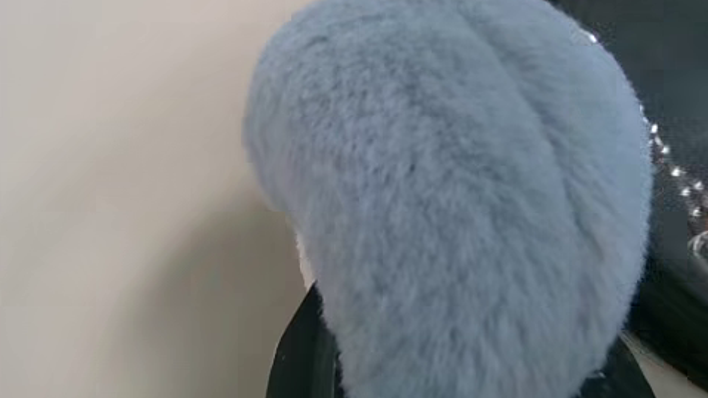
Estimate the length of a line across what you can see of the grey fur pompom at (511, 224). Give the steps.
Real span ≈ 4.0 cm
Endpoints: (322, 296), (652, 171)
Span in pixels = √((652 - 322)² + (296 - 171)²) = 353 px
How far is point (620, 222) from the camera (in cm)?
6.1
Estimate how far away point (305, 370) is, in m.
0.064
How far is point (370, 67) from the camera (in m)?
0.065
